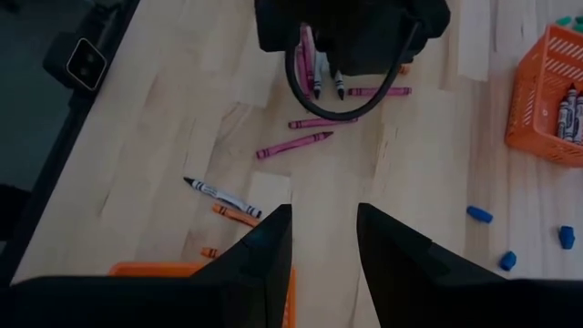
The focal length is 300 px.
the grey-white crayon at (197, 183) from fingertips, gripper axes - left by 11 cm; down by 7 cm; forward by 19 cm
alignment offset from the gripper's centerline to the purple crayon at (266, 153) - left by 4 cm; down by 5 cm
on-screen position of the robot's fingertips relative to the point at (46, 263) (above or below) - above
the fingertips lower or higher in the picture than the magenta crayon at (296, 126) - lower
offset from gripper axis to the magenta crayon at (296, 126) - left by 1 cm; down by 2 cm
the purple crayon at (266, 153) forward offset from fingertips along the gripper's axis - 22 cm
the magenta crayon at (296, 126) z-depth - 34 cm
